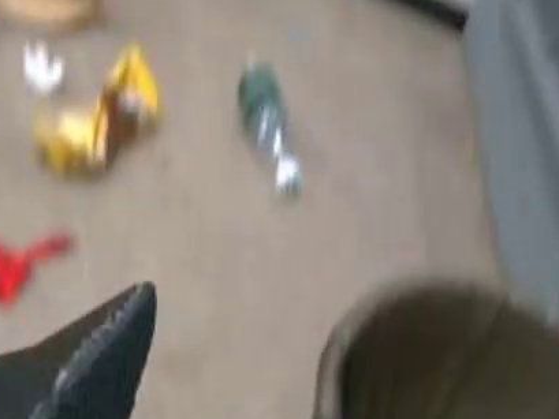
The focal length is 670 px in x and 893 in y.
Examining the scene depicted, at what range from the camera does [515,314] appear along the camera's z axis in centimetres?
42.6

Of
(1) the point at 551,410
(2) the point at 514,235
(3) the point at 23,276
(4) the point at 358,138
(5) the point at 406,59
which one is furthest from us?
(5) the point at 406,59

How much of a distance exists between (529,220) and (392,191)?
20.6 centimetres

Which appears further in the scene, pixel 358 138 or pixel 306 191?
pixel 358 138

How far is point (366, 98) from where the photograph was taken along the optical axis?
112.9 centimetres

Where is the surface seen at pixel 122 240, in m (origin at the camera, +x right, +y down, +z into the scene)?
(-0.165, 0.027, 0.738)

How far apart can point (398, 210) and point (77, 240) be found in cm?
44.3

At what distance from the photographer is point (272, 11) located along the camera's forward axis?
1221 millimetres

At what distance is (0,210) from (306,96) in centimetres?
50.0

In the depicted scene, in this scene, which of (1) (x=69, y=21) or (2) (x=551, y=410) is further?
(1) (x=69, y=21)

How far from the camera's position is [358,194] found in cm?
94.3

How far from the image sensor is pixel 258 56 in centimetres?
109.5

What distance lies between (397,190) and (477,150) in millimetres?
243

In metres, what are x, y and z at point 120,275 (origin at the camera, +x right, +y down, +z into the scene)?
(-0.161, 0.052, 0.710)

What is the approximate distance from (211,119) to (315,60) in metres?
0.276

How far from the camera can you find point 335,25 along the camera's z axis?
1268 mm

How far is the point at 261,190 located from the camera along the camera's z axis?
874mm

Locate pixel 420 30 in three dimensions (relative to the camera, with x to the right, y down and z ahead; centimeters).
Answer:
(29.6, -27.8, 140.4)

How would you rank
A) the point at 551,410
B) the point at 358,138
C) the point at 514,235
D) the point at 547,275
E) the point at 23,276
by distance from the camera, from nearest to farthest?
the point at 551,410
the point at 23,276
the point at 547,275
the point at 514,235
the point at 358,138

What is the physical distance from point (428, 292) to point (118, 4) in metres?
0.772

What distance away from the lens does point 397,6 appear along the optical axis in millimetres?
1434

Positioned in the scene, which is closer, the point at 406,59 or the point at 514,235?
the point at 514,235

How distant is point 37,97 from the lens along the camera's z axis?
0.851 meters
